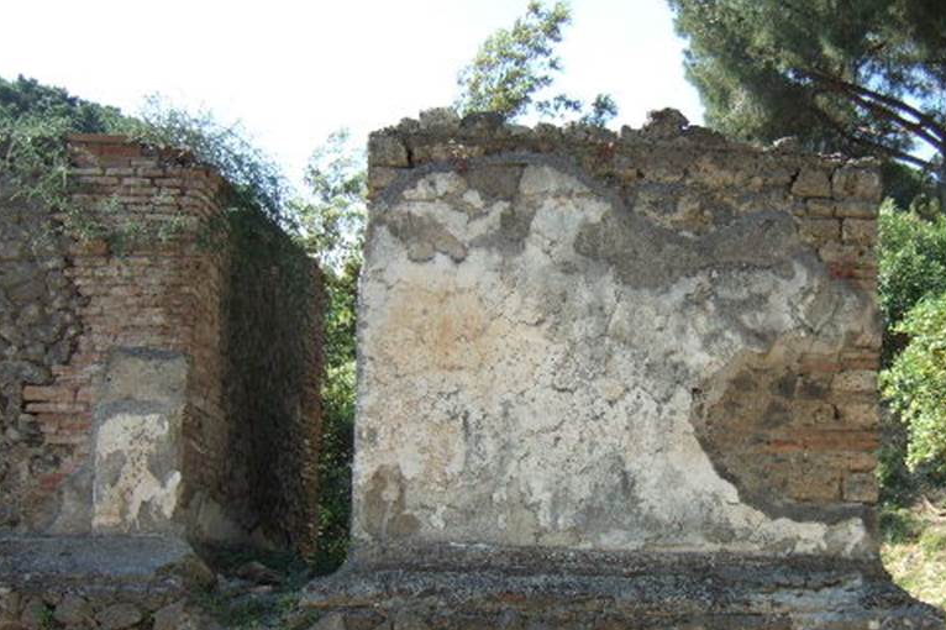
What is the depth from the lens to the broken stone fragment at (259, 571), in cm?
669.1
